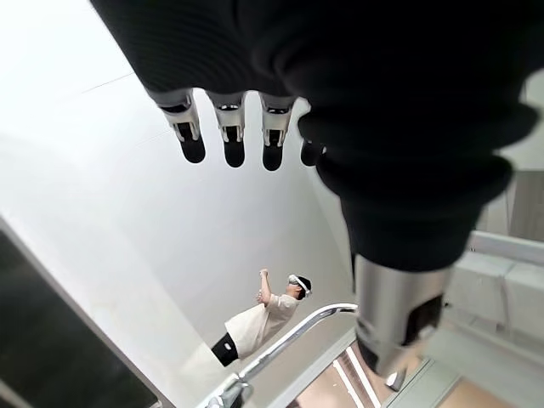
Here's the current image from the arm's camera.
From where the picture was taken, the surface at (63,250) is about 52.0 cm away.
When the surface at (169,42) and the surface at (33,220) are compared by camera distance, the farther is the surface at (33,220).
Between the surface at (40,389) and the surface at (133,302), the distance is 35.7 cm.
